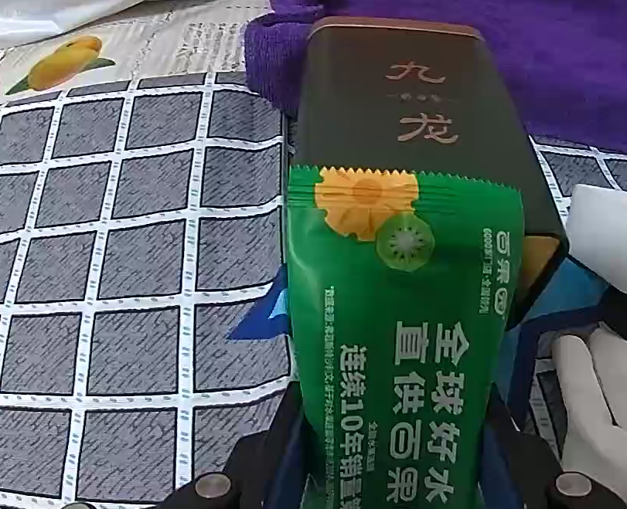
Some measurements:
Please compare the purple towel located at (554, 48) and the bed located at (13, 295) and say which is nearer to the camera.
the bed
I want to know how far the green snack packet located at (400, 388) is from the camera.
9.9 cm
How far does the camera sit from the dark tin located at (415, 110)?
14.5 cm
